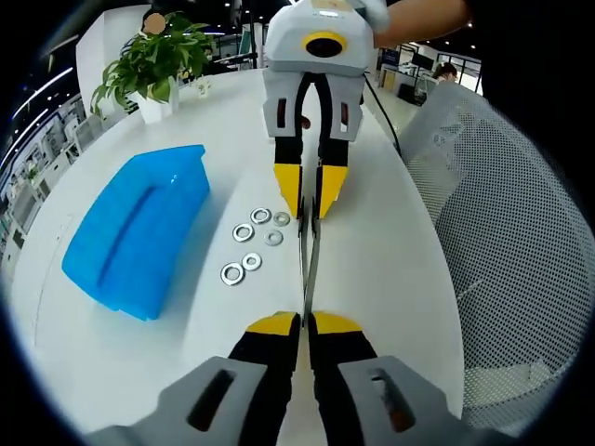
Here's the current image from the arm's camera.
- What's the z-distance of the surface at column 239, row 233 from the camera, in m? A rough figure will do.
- Around 0.16 metres.
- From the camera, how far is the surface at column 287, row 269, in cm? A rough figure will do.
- It's roughly 14 centimetres from the lens.
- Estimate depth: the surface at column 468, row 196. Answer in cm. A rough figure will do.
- About 17 centimetres.
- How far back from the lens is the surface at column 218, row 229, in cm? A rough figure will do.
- Roughly 17 centimetres from the viewpoint.
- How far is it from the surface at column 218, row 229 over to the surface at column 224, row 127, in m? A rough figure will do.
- That's roughly 0.25 metres.
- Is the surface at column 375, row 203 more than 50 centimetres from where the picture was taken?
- no
